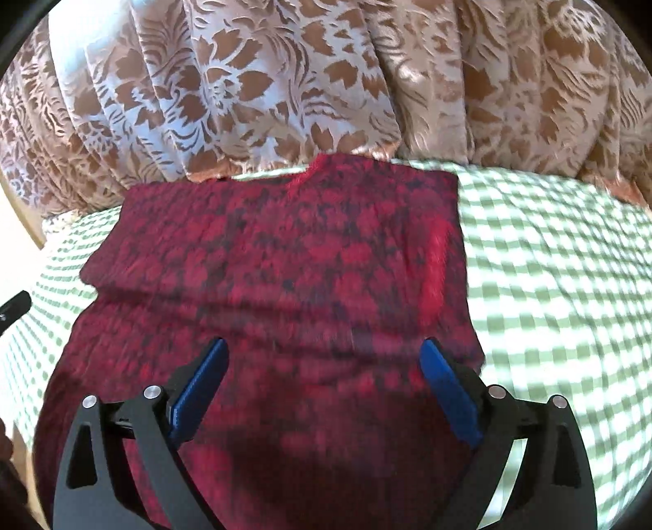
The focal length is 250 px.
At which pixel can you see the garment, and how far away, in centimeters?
[284,265], 16.5 centimeters

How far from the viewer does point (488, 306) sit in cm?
16.5

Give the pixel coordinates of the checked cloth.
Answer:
[551, 265]

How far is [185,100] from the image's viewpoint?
29.5 cm

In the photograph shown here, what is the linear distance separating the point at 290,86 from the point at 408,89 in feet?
0.519

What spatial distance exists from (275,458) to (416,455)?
0.237 ft

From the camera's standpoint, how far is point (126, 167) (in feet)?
1.231

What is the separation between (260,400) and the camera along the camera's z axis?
128 mm

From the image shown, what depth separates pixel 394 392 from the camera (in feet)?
0.394

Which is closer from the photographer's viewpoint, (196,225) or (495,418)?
(495,418)

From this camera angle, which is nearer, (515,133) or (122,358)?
(122,358)

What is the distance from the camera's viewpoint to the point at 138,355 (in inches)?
5.96

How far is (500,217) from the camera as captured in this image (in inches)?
8.63

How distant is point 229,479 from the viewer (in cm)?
9.0

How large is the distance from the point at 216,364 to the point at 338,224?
4.88 inches

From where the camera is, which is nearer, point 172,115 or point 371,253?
point 371,253

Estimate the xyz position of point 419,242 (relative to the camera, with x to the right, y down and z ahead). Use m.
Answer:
(0.060, -0.015, 0.156)

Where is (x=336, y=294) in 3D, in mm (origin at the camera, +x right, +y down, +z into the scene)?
(6, 17, 145)

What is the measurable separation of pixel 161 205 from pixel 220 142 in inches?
8.36
